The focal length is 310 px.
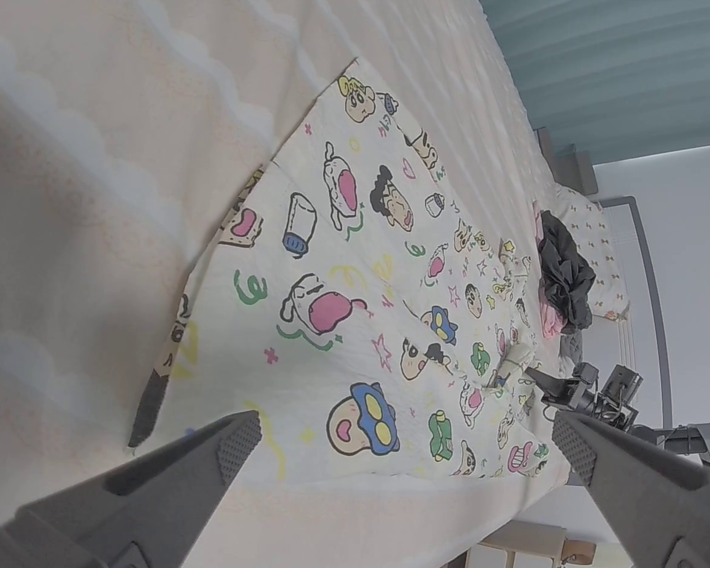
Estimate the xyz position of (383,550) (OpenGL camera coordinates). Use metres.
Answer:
(0.014, -0.210, -0.203)

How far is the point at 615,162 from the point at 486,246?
1.895 m

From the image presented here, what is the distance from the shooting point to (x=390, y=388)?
0.625ft

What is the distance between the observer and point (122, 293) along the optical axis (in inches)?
4.35

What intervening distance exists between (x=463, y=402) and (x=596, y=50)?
160.9 centimetres

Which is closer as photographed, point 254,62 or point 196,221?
point 196,221

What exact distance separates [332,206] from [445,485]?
11.12 inches

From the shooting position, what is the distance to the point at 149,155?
0.120 meters

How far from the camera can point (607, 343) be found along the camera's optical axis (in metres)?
1.150

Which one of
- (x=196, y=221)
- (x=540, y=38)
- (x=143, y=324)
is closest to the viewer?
(x=143, y=324)

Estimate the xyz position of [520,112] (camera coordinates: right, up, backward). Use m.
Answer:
(0.590, 0.631, -0.939)

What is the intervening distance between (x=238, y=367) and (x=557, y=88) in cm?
177.7

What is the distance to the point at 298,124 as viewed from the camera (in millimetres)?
187

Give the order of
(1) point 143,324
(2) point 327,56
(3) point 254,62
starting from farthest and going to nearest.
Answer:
(2) point 327,56, (3) point 254,62, (1) point 143,324

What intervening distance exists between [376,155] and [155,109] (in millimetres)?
172

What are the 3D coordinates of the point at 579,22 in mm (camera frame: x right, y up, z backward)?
(896, 1098, -823)

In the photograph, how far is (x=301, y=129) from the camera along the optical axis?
7.19 inches

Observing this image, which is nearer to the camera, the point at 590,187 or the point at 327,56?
the point at 327,56

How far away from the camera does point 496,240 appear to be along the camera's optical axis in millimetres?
485

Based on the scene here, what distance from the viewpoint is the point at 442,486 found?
0.272 metres

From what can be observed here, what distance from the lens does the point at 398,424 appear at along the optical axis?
0.593ft

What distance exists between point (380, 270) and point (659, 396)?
4.997ft

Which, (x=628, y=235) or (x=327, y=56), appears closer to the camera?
(x=327, y=56)
